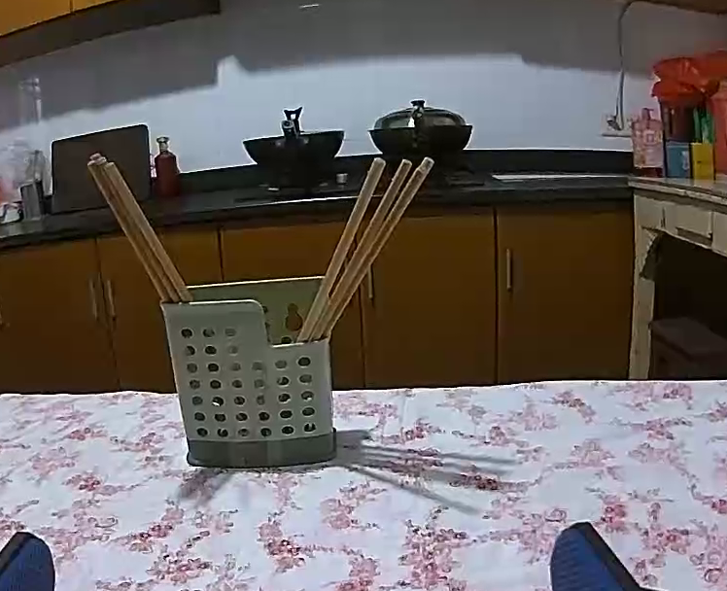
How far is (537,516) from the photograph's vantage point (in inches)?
15.28

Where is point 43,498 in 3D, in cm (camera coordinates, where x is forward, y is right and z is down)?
(42.3, -26.3, 16.3)

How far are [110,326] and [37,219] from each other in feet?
2.312

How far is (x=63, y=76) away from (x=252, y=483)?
7.296ft

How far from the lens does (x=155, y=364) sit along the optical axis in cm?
171.2

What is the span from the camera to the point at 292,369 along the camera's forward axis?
0.463 meters

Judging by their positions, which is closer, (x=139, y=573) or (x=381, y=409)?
(x=139, y=573)

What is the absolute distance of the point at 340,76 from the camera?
2.056 meters

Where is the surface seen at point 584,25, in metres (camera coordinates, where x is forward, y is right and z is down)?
(1.977, 0.836, -1.016)

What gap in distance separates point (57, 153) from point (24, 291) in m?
0.704

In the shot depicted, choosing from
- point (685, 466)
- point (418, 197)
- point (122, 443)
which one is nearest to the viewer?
point (685, 466)

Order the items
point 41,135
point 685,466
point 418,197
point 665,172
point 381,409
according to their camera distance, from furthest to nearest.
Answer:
point 41,135 > point 665,172 > point 418,197 > point 381,409 > point 685,466

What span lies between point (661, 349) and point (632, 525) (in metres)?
1.162

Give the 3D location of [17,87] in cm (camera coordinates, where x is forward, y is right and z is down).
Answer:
(209.0, -140.1, -90.7)

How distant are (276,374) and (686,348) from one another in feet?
3.613

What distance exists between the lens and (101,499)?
0.424 m

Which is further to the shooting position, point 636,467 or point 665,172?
point 665,172

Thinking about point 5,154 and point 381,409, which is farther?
point 5,154

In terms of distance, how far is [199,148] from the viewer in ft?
6.964

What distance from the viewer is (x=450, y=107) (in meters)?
2.065

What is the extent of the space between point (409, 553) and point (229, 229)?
136.9 cm

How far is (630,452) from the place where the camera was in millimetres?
467

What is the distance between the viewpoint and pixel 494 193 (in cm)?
157.8
